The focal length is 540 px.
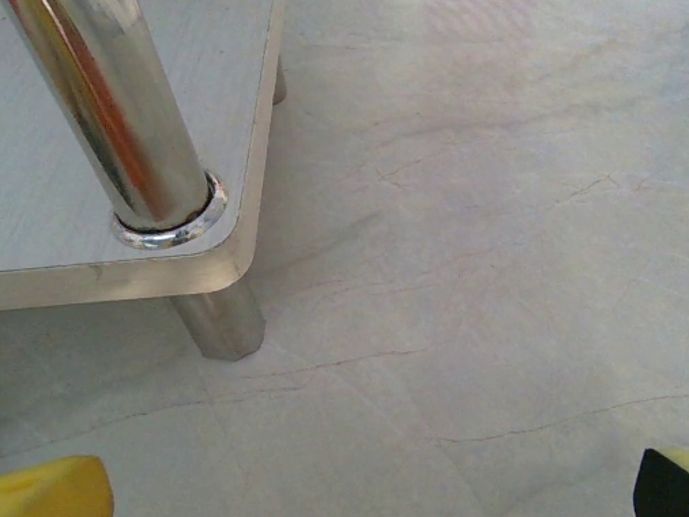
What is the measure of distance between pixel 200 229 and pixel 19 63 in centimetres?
13.3

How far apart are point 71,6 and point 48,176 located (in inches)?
3.06

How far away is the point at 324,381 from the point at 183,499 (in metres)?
0.056

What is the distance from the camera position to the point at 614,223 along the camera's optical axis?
0.211m

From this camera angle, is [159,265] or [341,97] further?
[341,97]

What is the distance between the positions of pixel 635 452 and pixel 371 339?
89mm

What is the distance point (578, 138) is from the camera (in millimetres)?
248

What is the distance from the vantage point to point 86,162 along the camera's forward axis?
0.545ft

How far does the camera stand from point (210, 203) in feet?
0.478

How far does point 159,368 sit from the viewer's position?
0.625 ft

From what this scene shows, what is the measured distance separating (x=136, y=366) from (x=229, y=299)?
0.051m

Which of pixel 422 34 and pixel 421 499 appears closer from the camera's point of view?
pixel 421 499

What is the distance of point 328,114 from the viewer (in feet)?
0.923

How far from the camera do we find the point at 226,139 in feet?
0.547

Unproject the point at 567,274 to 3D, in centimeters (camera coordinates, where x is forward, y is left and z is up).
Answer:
(19.7, -8.4, -0.6)

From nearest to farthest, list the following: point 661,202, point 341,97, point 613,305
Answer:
point 613,305 → point 661,202 → point 341,97

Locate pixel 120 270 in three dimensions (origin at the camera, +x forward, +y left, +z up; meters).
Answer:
(0.139, 0.057, -0.003)

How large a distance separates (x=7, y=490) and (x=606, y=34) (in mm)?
344

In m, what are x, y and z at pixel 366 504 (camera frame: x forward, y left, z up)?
(0.151, -0.006, -0.071)

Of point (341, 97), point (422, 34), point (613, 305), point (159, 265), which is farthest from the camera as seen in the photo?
point (422, 34)

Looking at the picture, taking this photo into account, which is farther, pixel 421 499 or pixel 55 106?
pixel 55 106

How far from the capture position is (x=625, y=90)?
268 mm

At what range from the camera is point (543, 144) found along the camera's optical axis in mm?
247
